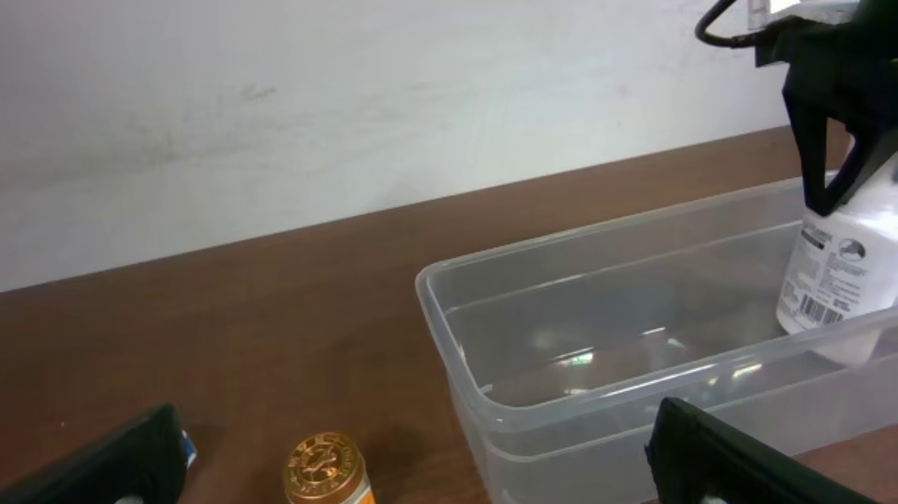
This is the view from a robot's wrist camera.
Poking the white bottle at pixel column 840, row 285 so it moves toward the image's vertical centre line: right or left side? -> right
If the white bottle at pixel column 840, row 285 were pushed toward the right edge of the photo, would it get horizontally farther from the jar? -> yes
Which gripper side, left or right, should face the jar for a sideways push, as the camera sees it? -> left
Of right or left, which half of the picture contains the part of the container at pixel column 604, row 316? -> right
